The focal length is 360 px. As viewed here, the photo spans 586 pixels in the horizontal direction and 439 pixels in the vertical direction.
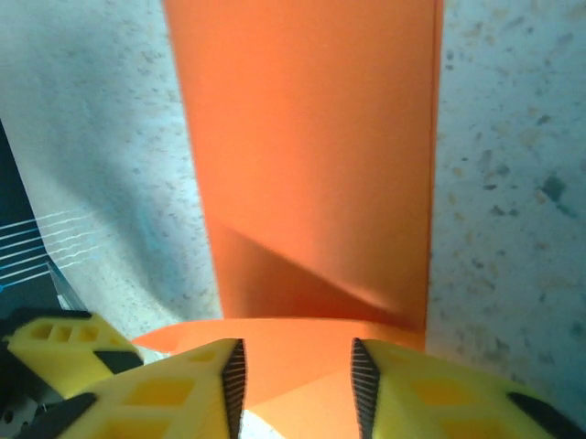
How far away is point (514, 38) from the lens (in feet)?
0.188

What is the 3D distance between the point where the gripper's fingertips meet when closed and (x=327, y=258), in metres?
0.029

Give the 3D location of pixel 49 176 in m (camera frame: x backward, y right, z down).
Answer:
(-0.395, -0.272, -0.053)

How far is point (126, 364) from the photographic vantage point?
0.650 ft

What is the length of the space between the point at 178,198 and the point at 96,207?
0.508 feet

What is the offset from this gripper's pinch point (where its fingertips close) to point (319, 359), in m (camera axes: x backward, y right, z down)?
(-0.031, 0.007, 0.013)

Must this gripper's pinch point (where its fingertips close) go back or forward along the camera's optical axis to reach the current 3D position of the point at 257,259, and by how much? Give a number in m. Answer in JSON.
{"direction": "forward", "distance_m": 0.040}

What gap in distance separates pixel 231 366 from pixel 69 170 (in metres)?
0.307

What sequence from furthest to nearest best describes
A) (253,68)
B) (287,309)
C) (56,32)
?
(56,32)
(287,309)
(253,68)

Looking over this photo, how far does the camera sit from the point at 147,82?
0.506ft

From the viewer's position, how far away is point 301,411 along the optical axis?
0.145 metres

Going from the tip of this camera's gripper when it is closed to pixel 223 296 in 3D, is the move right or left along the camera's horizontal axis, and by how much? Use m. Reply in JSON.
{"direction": "left", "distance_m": 0.034}

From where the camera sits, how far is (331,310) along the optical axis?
4.37 inches

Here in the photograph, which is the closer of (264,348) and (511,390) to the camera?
(511,390)

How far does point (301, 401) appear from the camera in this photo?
0.468 feet

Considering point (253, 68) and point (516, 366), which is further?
point (253, 68)

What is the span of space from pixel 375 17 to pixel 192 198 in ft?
0.357

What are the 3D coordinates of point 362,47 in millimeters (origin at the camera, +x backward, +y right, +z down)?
(-77, 15, -38)

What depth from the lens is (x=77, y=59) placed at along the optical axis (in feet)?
0.694

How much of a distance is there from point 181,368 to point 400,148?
6.5 centimetres

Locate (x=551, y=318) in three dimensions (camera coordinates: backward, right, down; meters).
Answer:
(-0.066, 0.048, 0.018)

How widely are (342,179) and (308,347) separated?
6.6 centimetres

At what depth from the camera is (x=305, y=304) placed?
120 mm

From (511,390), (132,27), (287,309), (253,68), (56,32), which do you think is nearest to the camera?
(511,390)

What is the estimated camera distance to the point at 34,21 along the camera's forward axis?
0.253 meters
